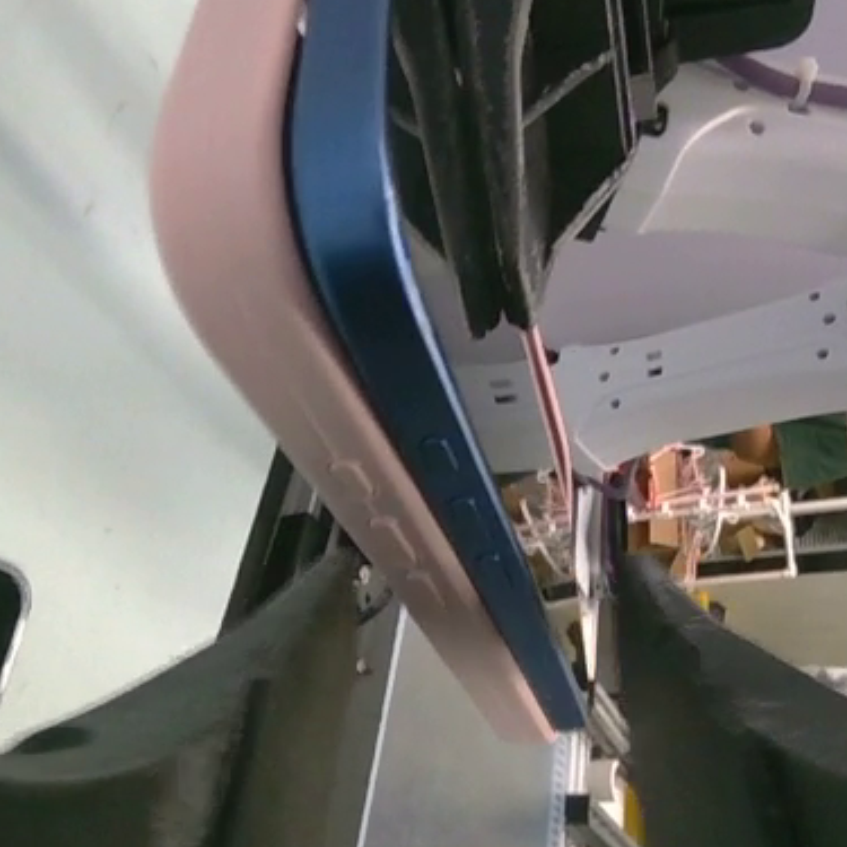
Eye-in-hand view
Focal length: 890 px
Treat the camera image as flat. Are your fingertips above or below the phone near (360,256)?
below
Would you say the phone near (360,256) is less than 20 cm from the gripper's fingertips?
yes
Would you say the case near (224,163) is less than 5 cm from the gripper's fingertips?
no
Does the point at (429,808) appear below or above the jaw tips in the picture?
below
